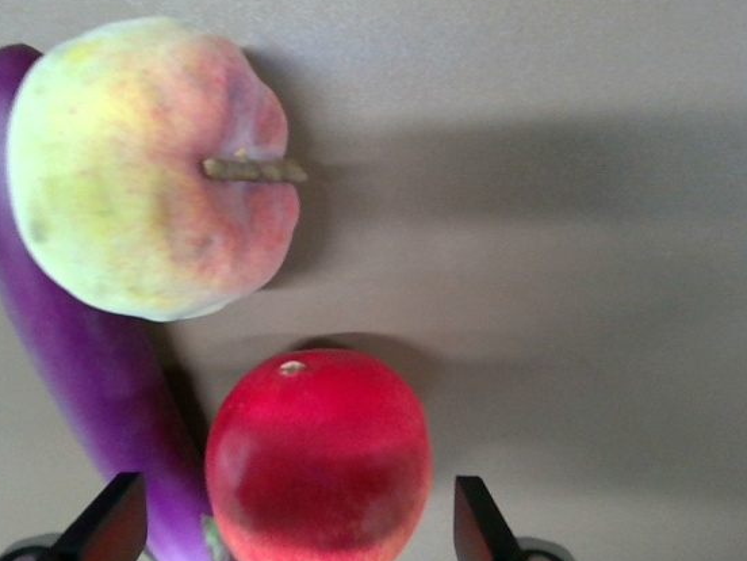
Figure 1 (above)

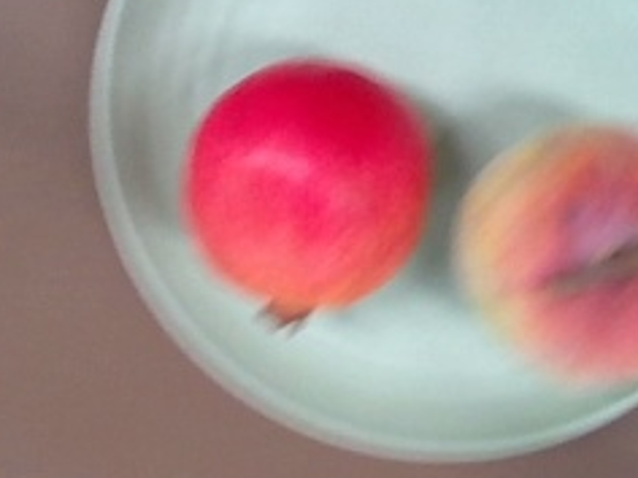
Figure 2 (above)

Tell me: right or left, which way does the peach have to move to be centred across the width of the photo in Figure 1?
right
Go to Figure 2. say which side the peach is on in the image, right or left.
right
